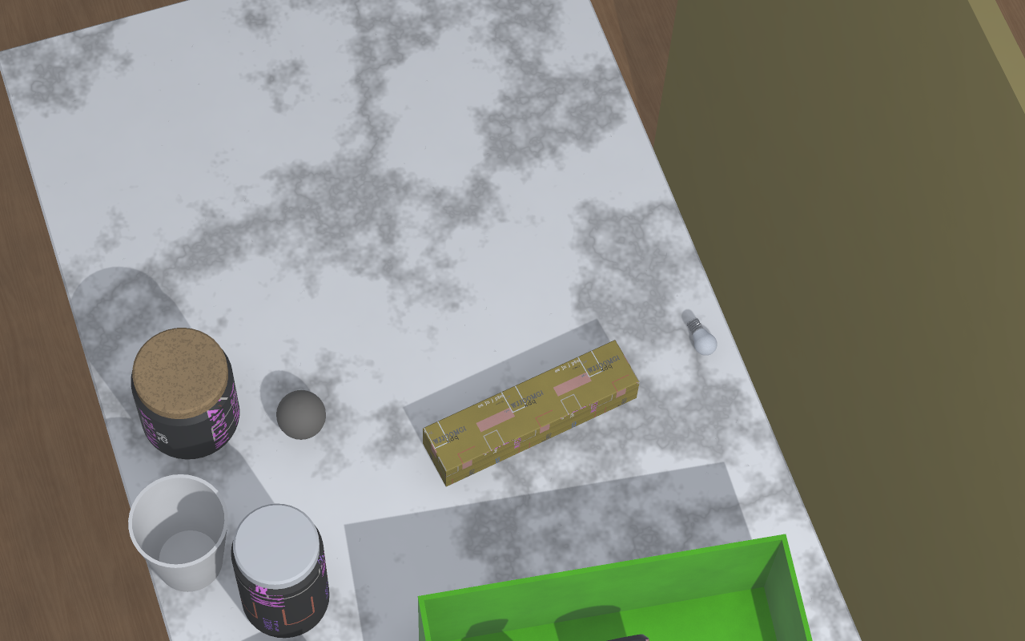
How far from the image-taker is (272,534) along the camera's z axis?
187.1 cm

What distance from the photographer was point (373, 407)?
2068 millimetres

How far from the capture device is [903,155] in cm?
203.6

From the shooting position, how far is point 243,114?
2190mm

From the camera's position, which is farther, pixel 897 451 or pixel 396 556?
pixel 897 451

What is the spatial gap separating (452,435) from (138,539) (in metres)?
0.282

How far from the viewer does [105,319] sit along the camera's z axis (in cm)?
209.7

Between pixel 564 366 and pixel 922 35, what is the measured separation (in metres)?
0.416

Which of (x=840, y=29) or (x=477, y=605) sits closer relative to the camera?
(x=477, y=605)

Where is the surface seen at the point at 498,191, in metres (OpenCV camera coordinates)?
(-0.013, -0.118, 2.163)

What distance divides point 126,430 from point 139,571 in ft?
2.101

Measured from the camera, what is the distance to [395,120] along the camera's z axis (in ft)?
7.191

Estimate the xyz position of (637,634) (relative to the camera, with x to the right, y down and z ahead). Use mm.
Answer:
(104, 263, 1983)

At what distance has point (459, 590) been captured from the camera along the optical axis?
1872 mm

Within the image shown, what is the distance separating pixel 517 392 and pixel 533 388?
0.014 m

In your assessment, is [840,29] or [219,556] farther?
[840,29]

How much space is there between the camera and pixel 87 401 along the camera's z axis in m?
2.746
